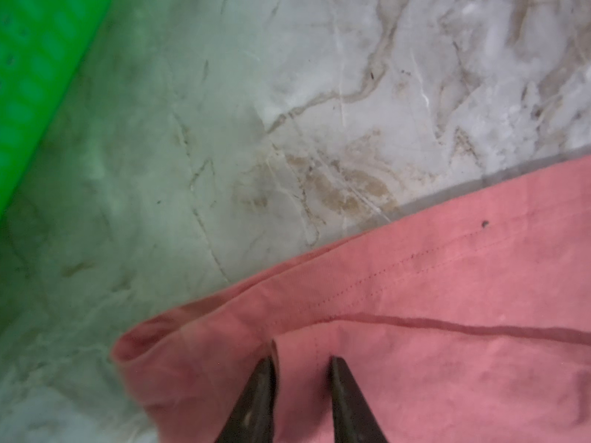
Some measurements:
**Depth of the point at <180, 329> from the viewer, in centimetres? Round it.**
About 9 centimetres.

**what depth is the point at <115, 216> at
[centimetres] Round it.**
I'd estimate 10 centimetres.

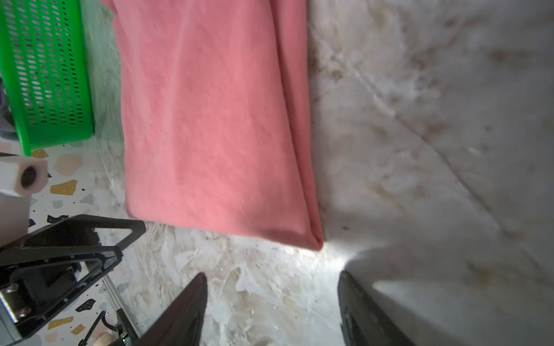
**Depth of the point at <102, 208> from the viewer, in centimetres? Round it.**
About 46 centimetres.

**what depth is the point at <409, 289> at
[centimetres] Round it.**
I'd estimate 8 centimetres.

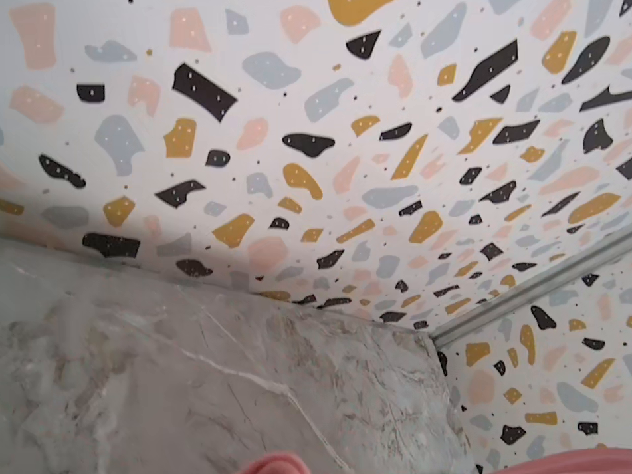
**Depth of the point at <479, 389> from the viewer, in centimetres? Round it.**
About 82 centimetres.

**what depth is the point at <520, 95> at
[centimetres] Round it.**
I'd estimate 47 centimetres.

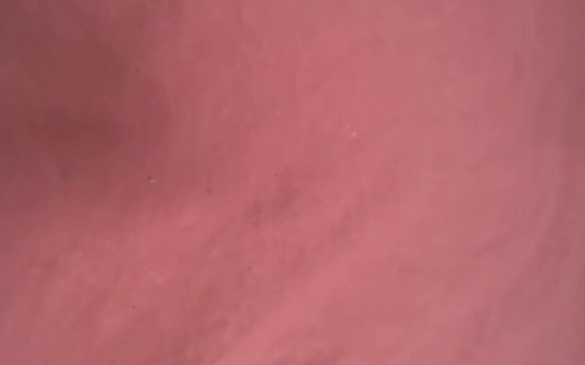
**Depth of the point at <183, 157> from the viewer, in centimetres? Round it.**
About 17 centimetres.

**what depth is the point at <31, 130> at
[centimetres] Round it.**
I'd estimate 14 centimetres.

